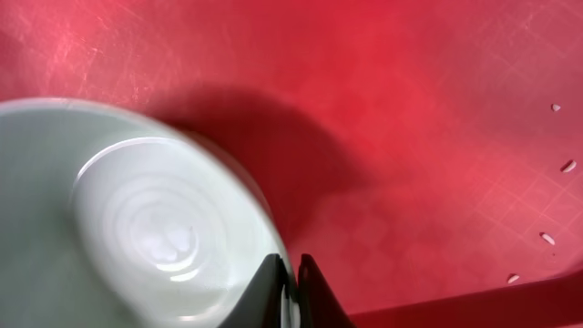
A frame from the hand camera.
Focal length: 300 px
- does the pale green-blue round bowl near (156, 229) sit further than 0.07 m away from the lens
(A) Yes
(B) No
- A
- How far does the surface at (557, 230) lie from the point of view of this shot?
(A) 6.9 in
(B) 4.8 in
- B
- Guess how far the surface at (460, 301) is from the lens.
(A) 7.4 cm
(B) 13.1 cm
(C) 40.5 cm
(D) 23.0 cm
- B
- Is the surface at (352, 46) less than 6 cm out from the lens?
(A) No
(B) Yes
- A
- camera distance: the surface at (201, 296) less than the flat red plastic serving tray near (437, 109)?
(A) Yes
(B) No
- B
